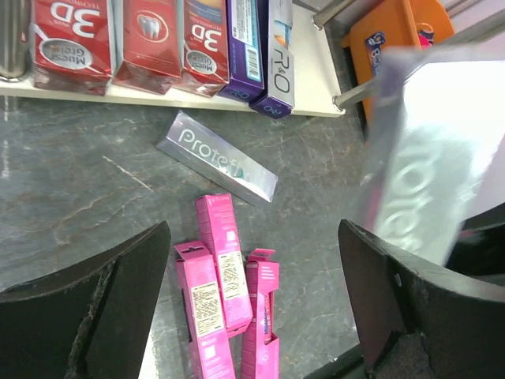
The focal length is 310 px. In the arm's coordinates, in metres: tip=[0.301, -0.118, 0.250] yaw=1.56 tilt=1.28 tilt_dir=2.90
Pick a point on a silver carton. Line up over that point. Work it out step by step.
Silver carton: pixel (188, 141)
Where the gripper would land: (118, 263)
Offset right in the picture ~ 0.051 m
Offset up in the picture ~ 0.144 m
Picture right, in the arm's axes = (cos(yaw), sin(yaw)) = (cos(1.56), sin(1.56)) = (0.011, 1.000)
Picture up, in the arm's axes = (-sin(yaw), cos(yaw)) = (-1.000, 0.011)
Move = offset right * picture right + offset up * picture up = 0.051 * (0.011, 1.000) + 0.144 * (-1.000, 0.011) = (-0.143, 0.053) m
Goal = tip + move = (0.301, -0.118) + (-0.143, 0.053) = (0.158, -0.065) m
Length of the move = sqrt((-0.143)**2 + 0.053**2) = 0.153 m
Lined up before the move (within 0.02 m)? 0.153 >= 0.02, so no
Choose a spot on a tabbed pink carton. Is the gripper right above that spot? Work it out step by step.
Tabbed pink carton: pixel (215, 208)
Where the gripper would land: (118, 263)
Offset right in the picture ~ 0.097 m
Offset up in the picture ~ 0.069 m
Picture right, in the arm's axes = (cos(yaw), sin(yaw)) = (cos(1.56), sin(1.56)) = (0.011, 1.000)
Picture up, in the arm's axes = (-sin(yaw), cos(yaw)) = (-1.000, 0.011)
Move = offset right * picture right + offset up * picture up = 0.097 * (0.011, 1.000) + 0.069 * (-1.000, 0.011) = (-0.068, 0.098) m
Goal = tip + move = (0.301, -0.118) + (-0.068, 0.098) = (0.233, -0.020) m
Length of the move = sqrt((-0.068)**2 + 0.098**2) = 0.119 m
Lined up (within 0.02 m)? 0.119 >= 0.02, so no
